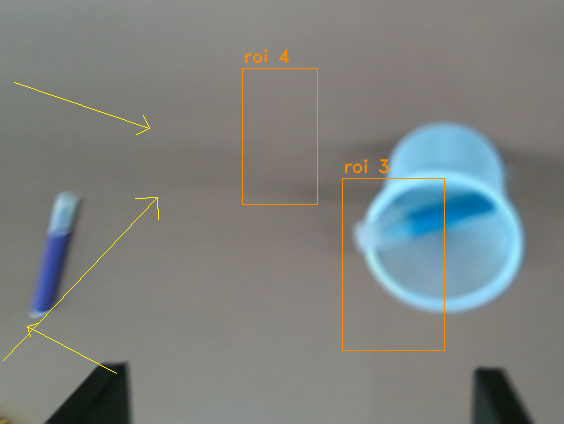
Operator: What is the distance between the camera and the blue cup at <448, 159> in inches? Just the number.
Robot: 13
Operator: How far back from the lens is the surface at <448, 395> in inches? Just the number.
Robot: 20
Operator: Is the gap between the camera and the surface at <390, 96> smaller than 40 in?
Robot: yes
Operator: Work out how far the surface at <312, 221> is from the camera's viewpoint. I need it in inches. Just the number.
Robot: 18
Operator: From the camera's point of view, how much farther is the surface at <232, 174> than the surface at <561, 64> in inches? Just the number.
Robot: 4
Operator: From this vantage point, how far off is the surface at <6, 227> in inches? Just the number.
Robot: 22
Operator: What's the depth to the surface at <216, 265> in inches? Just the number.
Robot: 20
